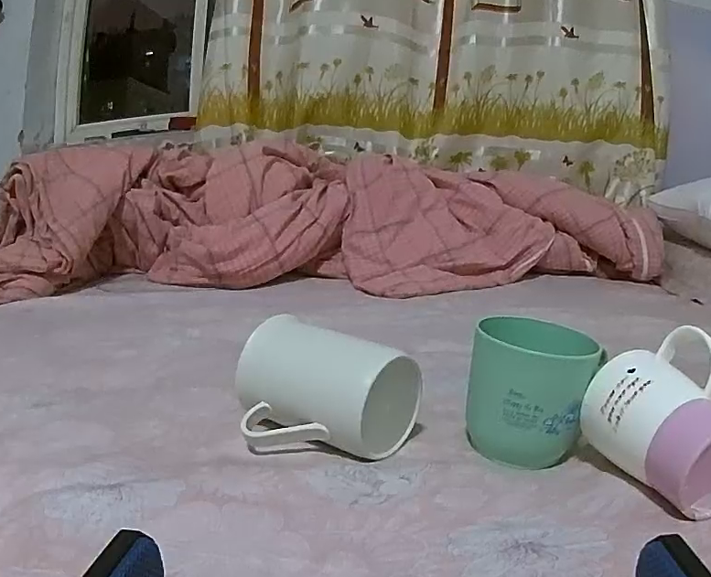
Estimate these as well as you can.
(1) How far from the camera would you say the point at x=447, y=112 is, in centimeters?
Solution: Roughly 133.1 centimeters.
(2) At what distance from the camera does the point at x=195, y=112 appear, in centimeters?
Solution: Roughly 149.2 centimeters.
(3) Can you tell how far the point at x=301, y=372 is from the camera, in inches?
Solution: Roughly 14.4 inches.
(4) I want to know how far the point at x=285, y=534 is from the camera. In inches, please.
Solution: Roughly 10.2 inches.
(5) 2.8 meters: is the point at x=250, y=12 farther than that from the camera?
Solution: No.
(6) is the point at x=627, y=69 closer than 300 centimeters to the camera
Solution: Yes.
